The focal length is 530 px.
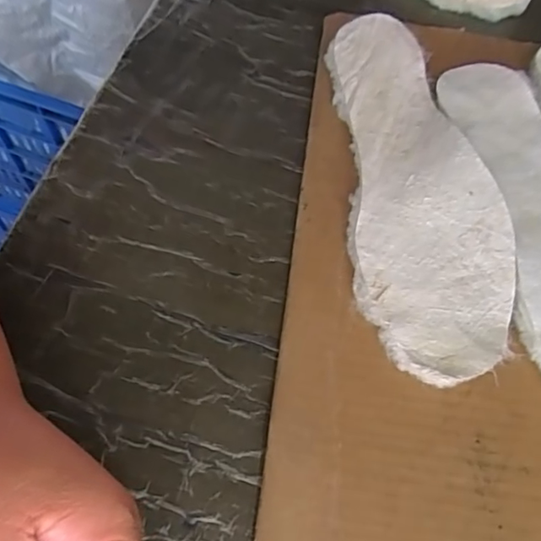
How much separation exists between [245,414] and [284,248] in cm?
11.2

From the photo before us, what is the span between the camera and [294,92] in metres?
0.418

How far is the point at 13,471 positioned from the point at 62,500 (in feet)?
0.066

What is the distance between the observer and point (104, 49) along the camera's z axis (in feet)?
2.046

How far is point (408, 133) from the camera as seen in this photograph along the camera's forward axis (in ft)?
1.231

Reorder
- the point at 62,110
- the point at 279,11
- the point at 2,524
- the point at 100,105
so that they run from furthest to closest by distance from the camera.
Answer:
1. the point at 62,110
2. the point at 279,11
3. the point at 100,105
4. the point at 2,524

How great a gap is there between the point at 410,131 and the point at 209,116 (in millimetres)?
145

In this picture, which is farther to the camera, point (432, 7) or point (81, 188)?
point (432, 7)

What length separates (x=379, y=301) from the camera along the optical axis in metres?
0.314

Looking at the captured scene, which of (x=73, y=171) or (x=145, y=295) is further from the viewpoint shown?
(x=73, y=171)

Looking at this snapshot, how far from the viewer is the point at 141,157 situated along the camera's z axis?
0.375m

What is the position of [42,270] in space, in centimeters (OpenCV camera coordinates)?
(-14.0, 0.1, 32.5)

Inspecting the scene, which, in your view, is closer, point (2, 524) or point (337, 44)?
point (2, 524)

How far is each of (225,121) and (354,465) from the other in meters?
0.258

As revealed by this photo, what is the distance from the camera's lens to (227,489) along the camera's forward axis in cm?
27.7

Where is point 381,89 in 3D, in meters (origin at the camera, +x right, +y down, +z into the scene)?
(0.080, -0.128, 0.388)

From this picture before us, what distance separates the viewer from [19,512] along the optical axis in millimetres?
175

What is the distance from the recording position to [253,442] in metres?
0.289

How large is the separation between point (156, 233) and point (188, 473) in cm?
15.3

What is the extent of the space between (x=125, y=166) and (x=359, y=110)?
0.168 metres

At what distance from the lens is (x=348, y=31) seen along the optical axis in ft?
1.342

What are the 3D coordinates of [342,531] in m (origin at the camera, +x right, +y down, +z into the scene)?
(0.037, 0.136, 0.265)

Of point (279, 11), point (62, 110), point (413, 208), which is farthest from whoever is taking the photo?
point (62, 110)
